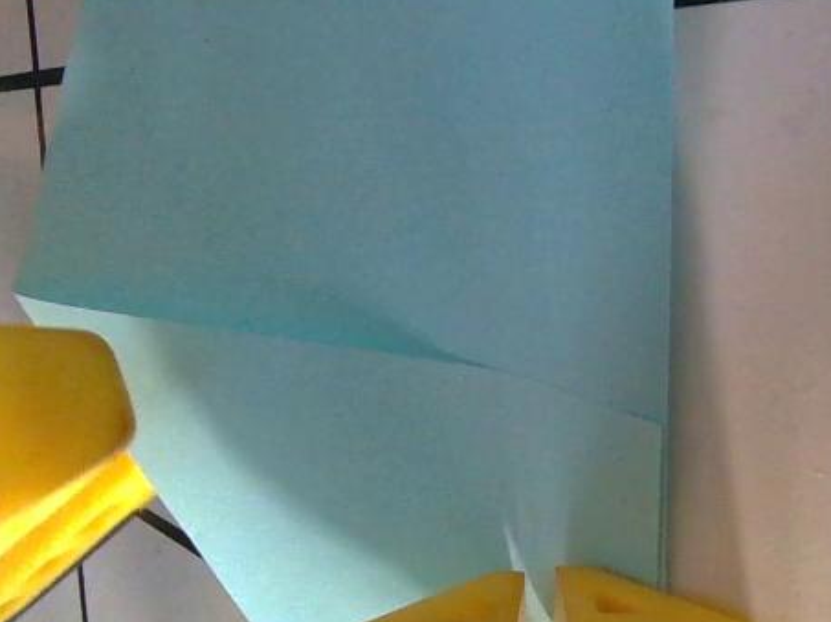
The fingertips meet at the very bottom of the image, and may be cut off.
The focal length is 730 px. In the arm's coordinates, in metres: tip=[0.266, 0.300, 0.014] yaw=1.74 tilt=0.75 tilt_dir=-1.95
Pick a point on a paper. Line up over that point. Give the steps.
Paper: at (354, 202)
Where the gripper would land: (549, 601)
Gap right in the image: about -0.031 m
Gap up in the image: about 0.054 m
Image right, in the arm's axes = (cos(yaw), sin(yaw)) = (cos(1.74), sin(1.74)) = (-0.168, 0.986)
Image up, in the arm's axes = (-sin(yaw), cos(yaw)) = (-0.986, -0.168)
Move = gap right * image right + gap up * image up = -0.031 * (-0.168, 0.986) + 0.054 * (-0.986, -0.168) = (-0.048, -0.040) m
New position = tip + move = (0.266, 0.300) + (-0.048, -0.040) = (0.218, 0.260) m
Distance to move = sqrt((-0.048)^2 + (-0.040)^2) = 0.062 m
Lined up already (within 0.02 m)? 0.062 >= 0.02, so no
